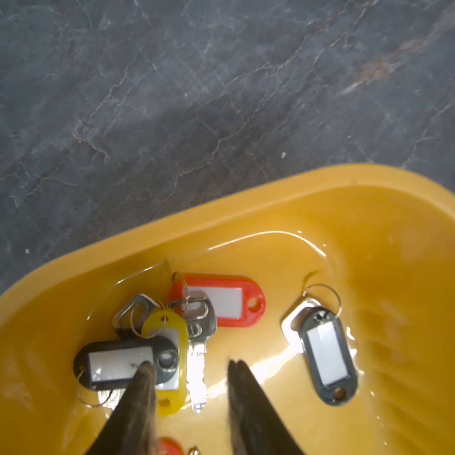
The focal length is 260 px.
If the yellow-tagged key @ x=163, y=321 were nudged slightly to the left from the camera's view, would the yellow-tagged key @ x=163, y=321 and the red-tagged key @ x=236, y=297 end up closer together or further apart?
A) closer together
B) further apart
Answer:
B
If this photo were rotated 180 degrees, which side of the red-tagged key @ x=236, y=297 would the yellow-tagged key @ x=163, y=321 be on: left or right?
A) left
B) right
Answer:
B
